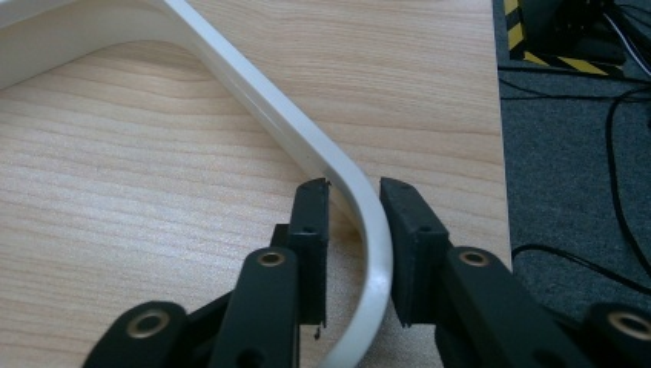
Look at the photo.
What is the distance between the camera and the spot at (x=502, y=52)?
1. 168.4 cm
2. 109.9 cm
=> 2
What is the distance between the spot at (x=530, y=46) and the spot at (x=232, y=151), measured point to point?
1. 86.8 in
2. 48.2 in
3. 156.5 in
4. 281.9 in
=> 2
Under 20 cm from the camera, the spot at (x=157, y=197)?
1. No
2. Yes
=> 2
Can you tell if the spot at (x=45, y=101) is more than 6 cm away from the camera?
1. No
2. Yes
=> 2
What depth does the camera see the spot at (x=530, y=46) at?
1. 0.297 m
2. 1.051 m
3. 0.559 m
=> 2
